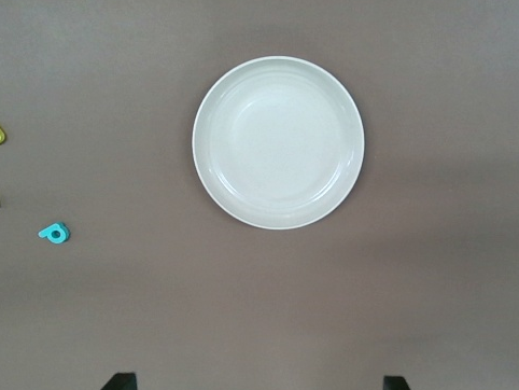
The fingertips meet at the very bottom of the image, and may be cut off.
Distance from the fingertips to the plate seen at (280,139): 37.6 cm.
